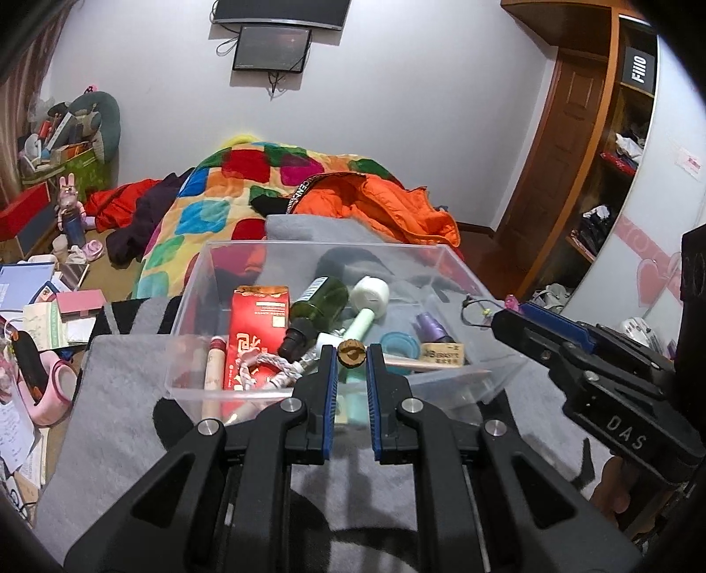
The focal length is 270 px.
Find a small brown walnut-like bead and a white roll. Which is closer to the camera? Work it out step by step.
Small brown walnut-like bead: at (352, 353), depth ≈ 13.2 cm
White roll: at (371, 295), depth ≈ 26.6 cm
Depths: 13.2 < 26.6
Answer: small brown walnut-like bead
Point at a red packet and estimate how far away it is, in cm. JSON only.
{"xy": [258, 318], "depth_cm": 23.0}
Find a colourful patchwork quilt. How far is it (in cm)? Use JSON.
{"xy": [212, 212], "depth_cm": 57.6}
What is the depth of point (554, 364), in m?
0.094
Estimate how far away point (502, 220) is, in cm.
221.5
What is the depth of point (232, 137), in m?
1.349
